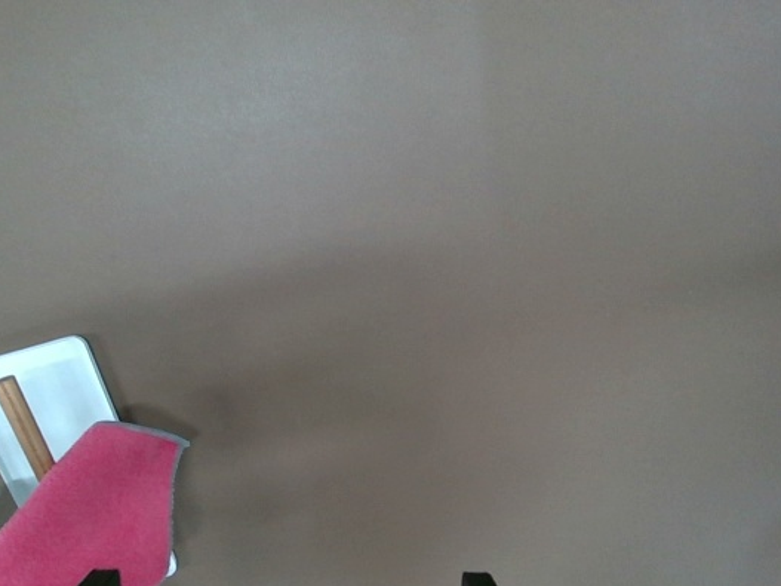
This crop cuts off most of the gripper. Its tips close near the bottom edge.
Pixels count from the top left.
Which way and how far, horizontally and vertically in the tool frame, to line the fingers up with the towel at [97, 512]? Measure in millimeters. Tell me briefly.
Go 155 millimetres to the left and 64 millimetres down.

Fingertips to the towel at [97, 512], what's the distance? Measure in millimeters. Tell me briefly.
Around 287 millimetres, I'd say.

